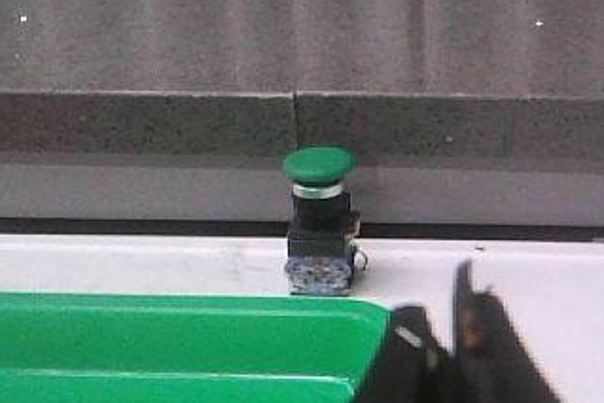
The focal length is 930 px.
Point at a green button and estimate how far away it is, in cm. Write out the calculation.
Location: (313, 163)
Edges: (283, 165), (353, 165)
Apparent size = 353 − 283 = 70 px
Real size ≈ 3.7 cm
Distance from the camera = focal length × real size ÷ apparent size = 930 × 3.7 ÷ 70 = 49.2 cm
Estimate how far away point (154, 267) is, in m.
0.54
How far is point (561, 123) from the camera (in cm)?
53.9
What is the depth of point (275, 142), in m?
0.55
